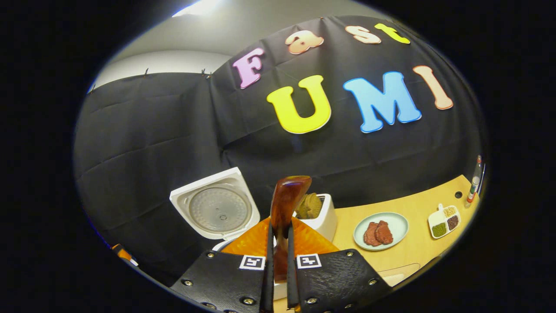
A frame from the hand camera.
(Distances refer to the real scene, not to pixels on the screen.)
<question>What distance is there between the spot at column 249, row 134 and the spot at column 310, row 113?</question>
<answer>about 420 mm</answer>
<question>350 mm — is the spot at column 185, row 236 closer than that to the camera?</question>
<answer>nope</answer>
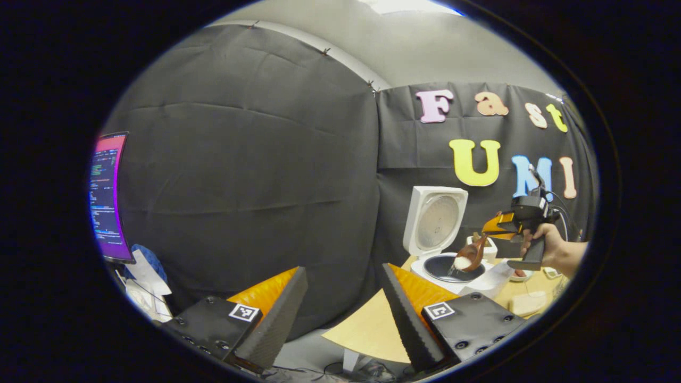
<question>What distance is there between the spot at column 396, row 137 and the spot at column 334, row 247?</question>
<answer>about 1007 mm</answer>
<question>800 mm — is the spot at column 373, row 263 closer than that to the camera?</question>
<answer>nope</answer>
